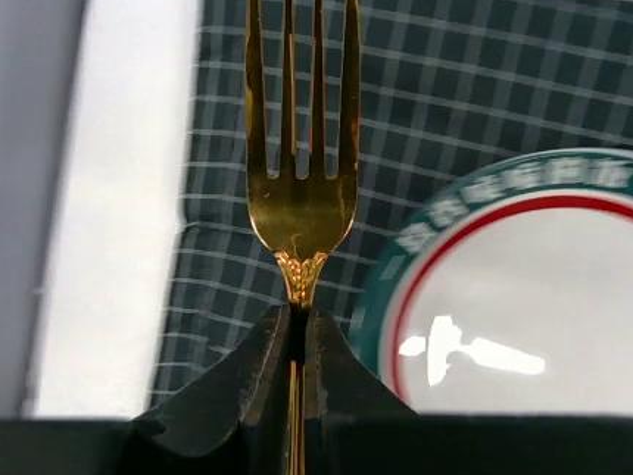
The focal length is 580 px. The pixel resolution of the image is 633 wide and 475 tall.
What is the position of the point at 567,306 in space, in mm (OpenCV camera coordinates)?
(116, 32, 262)

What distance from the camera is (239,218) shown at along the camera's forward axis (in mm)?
293

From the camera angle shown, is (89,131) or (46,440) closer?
(46,440)

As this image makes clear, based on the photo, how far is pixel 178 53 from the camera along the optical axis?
0.30 m

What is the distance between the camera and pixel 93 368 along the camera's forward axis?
0.33 metres

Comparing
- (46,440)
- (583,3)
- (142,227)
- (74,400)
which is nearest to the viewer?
(46,440)

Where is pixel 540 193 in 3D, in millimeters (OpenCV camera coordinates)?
(99, -19, 252)

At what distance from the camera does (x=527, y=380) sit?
27.0cm

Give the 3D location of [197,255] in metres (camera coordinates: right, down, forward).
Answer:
(-0.062, 0.009, 0.301)

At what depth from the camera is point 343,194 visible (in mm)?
138

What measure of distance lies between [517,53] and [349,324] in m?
0.15

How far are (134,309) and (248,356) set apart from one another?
0.23 metres

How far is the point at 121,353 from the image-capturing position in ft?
1.06

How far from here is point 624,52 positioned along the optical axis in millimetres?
243

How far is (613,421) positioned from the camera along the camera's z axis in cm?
3.3

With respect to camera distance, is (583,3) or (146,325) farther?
(146,325)

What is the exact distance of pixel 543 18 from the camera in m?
0.25

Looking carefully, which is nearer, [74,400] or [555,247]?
[555,247]

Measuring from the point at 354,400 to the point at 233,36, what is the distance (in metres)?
0.23

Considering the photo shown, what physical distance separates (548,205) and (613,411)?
0.336ft

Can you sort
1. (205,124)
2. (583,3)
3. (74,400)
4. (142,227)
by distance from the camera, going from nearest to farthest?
1. (583,3)
2. (205,124)
3. (142,227)
4. (74,400)

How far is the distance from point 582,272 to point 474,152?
7.3cm

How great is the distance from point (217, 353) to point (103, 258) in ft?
0.28
